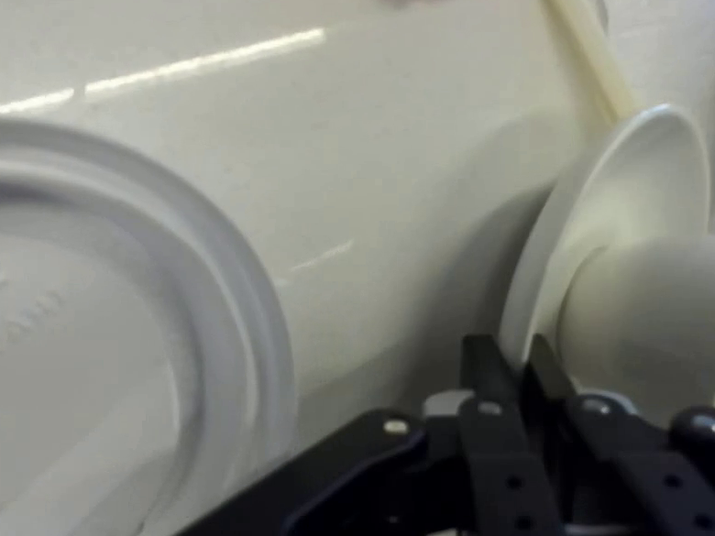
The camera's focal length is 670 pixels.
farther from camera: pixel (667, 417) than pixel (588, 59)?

No

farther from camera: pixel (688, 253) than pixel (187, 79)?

Yes

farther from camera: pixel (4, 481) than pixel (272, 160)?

No

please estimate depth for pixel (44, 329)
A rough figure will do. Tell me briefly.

I'd estimate 109 millimetres.

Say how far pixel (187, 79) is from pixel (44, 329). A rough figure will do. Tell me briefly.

About 49 millimetres apart.

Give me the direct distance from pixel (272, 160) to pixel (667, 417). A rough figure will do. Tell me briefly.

Around 118 millimetres.

